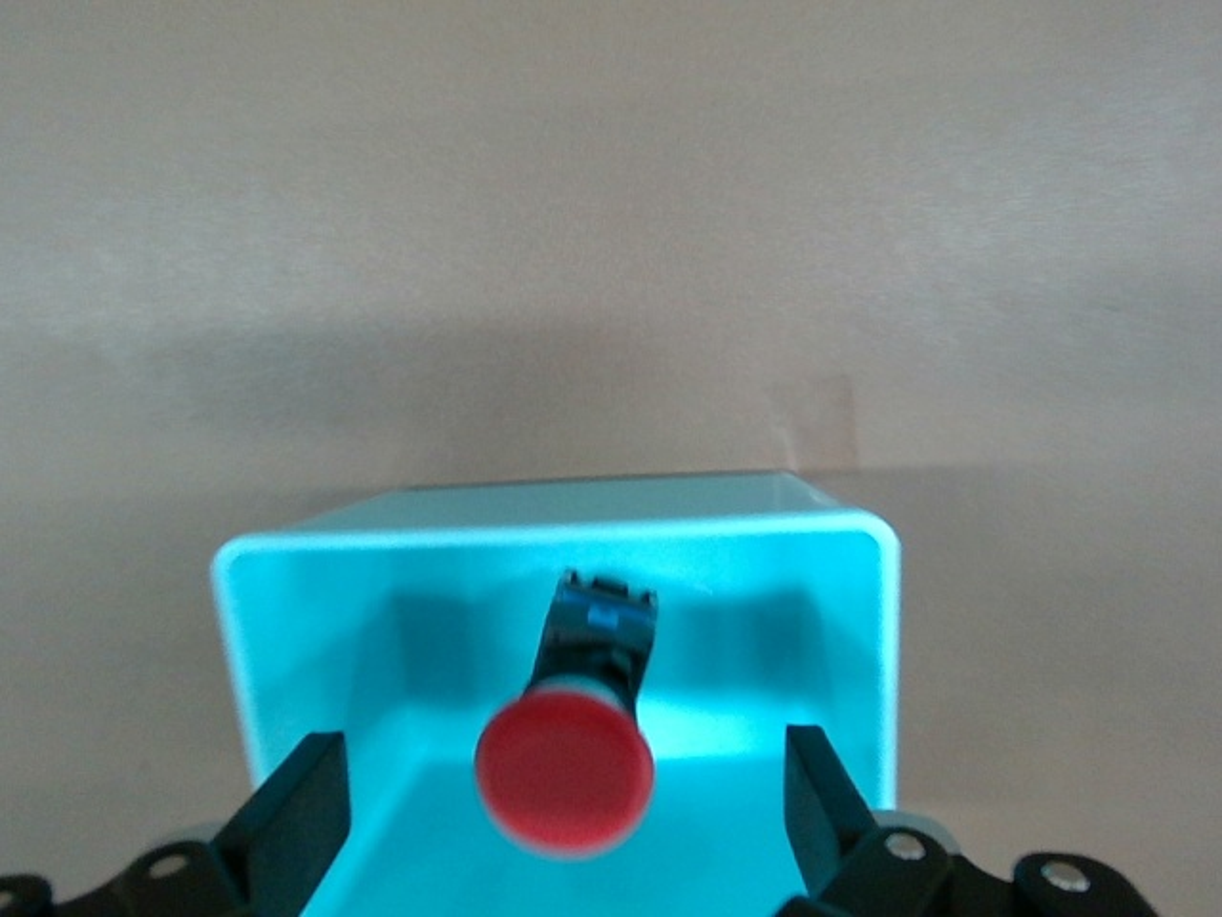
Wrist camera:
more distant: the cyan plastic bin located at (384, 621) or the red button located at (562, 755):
cyan plastic bin
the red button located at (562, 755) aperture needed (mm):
38
